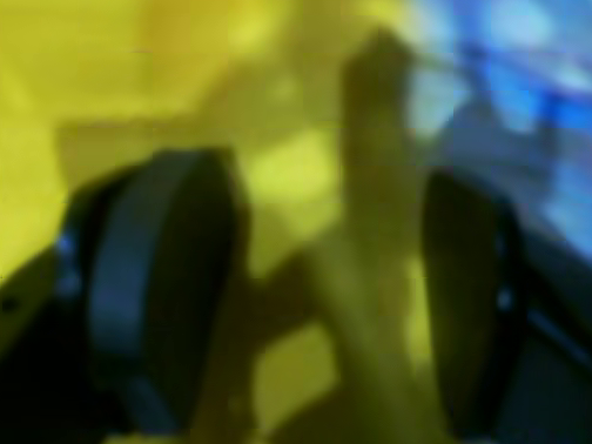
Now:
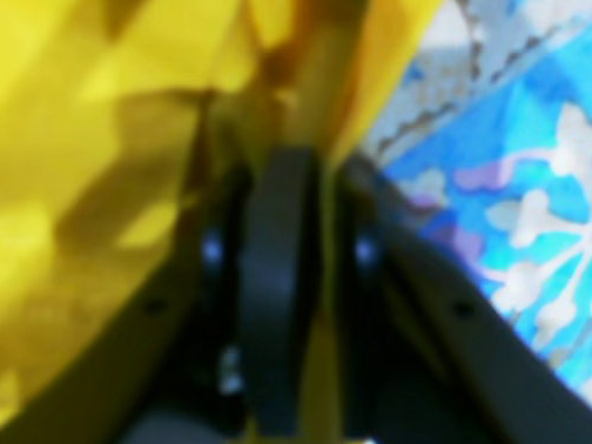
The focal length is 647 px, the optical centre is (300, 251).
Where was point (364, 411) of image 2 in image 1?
on the gripper
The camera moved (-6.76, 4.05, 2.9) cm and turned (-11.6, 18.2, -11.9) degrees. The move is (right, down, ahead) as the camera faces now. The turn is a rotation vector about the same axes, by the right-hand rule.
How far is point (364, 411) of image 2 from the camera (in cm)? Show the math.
Match in image 1: it moves with the camera, so can't triangulate
Depth ≈ 10.4 cm
